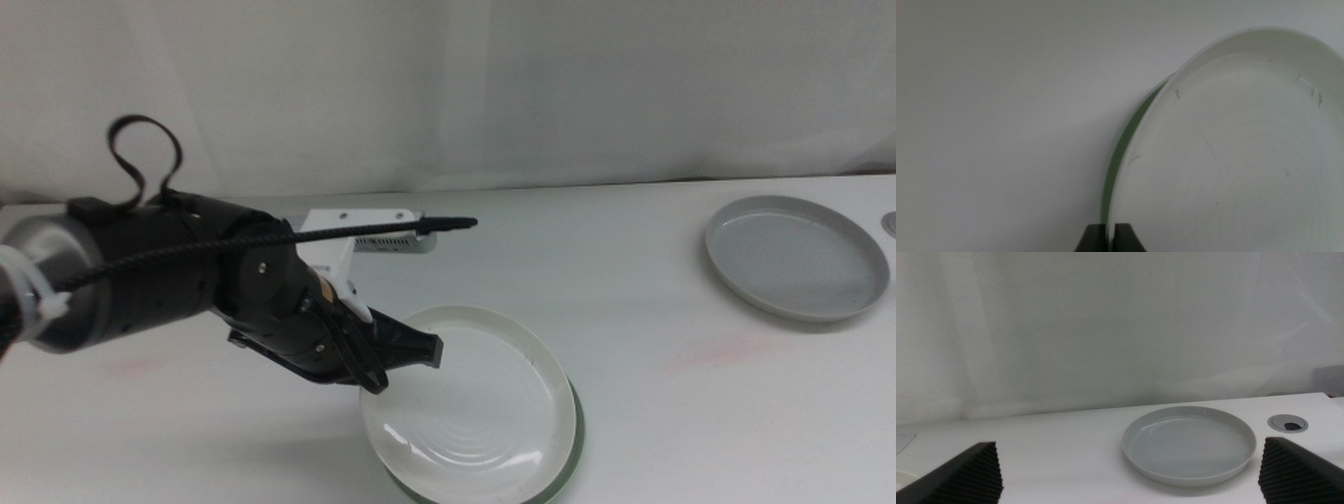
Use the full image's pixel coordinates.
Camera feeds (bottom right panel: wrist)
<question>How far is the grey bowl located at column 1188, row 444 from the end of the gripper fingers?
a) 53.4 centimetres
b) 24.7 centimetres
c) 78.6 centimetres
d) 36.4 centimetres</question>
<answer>d</answer>
